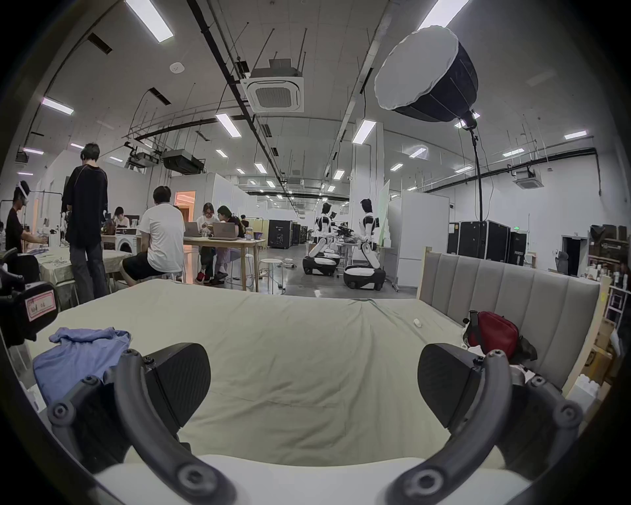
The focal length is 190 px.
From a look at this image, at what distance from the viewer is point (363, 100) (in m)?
4.099

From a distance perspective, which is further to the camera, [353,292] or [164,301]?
[353,292]

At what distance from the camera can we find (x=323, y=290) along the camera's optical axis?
9.493ft

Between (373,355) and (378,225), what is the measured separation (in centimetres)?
271.5

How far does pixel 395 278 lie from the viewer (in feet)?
10.225

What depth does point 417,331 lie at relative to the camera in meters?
0.719

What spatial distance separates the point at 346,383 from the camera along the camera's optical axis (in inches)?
17.17

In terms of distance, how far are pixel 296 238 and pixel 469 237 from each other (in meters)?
6.397

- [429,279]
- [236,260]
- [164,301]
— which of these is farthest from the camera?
[236,260]

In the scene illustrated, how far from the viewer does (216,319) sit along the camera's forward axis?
0.721 metres

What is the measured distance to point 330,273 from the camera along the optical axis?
3.875 m

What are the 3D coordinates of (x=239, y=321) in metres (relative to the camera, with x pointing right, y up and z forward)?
(-0.335, -0.301, 0.741)

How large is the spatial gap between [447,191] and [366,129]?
5.758 m

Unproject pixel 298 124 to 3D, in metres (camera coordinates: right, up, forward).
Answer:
(-0.642, 4.795, 5.899)

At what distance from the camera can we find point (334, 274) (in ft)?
13.191

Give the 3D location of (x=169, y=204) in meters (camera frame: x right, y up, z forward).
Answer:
(-1.413, 0.470, 1.418)

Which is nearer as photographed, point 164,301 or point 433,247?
point 164,301

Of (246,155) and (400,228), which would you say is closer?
(400,228)

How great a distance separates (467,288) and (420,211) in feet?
8.564

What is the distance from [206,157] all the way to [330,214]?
6.358 meters

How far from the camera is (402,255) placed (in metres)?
3.039

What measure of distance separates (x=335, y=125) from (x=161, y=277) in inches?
271.61

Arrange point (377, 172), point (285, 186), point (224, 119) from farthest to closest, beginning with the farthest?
point (285, 186) → point (377, 172) → point (224, 119)
